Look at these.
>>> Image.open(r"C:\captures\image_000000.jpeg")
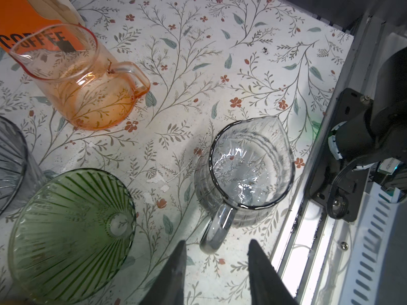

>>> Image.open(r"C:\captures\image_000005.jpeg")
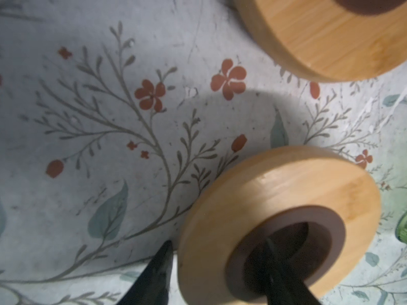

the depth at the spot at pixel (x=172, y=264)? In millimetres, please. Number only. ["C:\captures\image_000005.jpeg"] 96
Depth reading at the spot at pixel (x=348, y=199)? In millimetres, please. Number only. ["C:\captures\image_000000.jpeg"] 217
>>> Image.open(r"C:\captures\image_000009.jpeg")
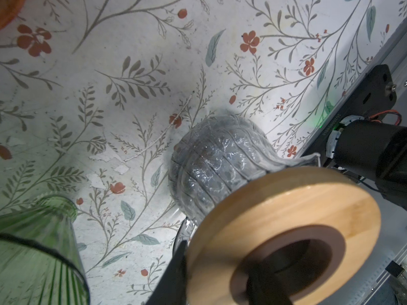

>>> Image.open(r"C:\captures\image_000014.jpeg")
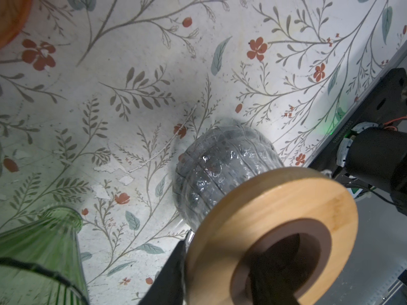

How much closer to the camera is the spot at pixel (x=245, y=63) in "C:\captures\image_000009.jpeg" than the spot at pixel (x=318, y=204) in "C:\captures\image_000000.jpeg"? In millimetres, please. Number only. 62
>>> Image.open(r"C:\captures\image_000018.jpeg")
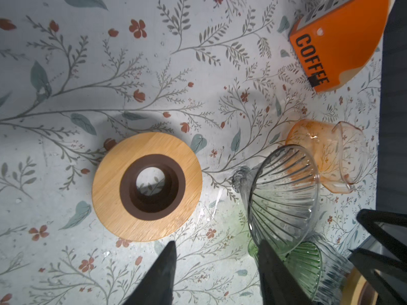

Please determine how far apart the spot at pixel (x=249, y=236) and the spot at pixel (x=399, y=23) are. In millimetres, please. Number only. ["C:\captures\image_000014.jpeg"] 285
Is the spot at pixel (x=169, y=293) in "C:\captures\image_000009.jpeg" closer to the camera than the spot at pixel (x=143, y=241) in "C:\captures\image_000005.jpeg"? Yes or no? yes
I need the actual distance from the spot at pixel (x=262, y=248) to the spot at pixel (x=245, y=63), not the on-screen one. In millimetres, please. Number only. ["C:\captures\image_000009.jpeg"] 154
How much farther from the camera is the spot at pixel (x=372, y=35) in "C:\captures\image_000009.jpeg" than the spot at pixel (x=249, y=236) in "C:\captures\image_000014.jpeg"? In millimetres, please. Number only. 125
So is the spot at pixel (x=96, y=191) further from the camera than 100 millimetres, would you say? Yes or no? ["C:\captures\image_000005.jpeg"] no
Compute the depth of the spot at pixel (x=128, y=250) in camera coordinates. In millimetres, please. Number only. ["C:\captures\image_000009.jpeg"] 194
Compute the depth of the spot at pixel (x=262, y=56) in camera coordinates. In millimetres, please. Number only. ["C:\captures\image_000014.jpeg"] 155
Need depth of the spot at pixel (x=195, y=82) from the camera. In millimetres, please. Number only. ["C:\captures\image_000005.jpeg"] 78
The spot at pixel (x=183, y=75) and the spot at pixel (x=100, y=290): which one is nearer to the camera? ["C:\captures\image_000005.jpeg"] spot at pixel (x=183, y=75)
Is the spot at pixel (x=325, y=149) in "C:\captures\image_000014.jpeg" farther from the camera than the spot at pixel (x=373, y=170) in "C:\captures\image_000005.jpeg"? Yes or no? yes
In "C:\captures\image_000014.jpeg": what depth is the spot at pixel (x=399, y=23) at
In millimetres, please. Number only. 176
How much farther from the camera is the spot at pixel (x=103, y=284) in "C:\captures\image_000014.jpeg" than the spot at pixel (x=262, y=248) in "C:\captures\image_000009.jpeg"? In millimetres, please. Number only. 128
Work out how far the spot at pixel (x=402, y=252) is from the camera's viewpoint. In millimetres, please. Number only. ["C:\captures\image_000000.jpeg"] 205
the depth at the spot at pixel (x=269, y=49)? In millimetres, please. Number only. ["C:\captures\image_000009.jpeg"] 166
